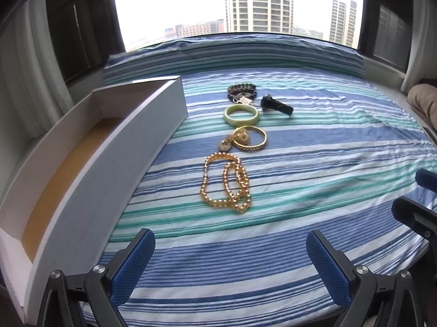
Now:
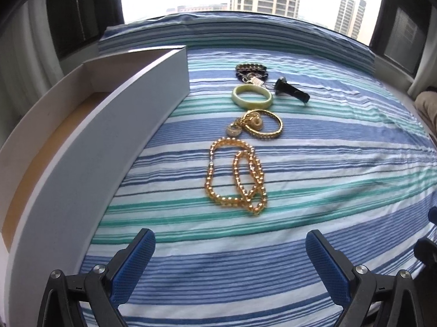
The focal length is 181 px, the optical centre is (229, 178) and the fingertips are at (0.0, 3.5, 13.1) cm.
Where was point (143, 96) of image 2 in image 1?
[148, 123]
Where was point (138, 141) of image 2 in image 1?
[145, 160]
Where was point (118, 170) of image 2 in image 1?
[130, 184]
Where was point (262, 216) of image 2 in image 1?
[247, 213]
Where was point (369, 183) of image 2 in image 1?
[350, 180]
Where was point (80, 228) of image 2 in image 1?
[99, 230]
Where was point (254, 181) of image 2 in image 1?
[239, 186]
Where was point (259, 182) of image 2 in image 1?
[244, 186]
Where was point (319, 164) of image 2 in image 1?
[299, 167]
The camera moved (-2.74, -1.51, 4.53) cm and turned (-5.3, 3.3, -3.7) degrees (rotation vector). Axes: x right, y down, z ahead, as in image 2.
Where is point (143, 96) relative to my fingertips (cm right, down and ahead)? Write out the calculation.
Match in image 1: (148, 123)
Lens distortion: too large to triangulate
Estimated depth ≈ 19.2 cm
Right of the camera ≈ -10.8 cm
Down from the camera ≈ -10.3 cm
From the fingertips = (right, down, depth) - fingertips = (-10.8, -10.3, 19.2) - (0.0, 3.5, 13.1) = (-10.8, -13.8, 6.1) cm
Between the fingers? no
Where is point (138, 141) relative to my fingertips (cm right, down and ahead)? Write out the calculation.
Match in image 1: (145, 160)
Lens distortion: too large to triangulate
Estimated depth ≈ 21.2 cm
Right of the camera ≈ -12.0 cm
Down from the camera ≈ -4.9 cm
From the fingertips = (right, down, depth) - fingertips = (-12.0, -4.9, 21.2) - (0.0, 3.5, 13.1) = (-12.0, -8.4, 8.1) cm
Between the fingers? no
